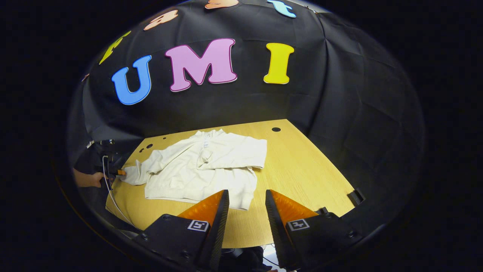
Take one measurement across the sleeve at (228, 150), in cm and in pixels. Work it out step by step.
True size ≈ 30.5 cm
Opposite edges: (201, 151), (266, 150)
Apparent size = √((266 - 201)² + (151 - 150)²) = 65 px
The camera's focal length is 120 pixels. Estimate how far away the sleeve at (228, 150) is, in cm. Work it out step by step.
Distance = focal length × true size / apparent size = 120 × 30.5 / 65 = 56.3 cm
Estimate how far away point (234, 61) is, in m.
0.51
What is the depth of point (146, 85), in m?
0.44
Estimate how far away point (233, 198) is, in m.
0.34
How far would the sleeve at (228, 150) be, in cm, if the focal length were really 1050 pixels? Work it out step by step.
Distance = focal length × true size / apparent size = 1050 × 30.5 / 65 = 492.7 cm
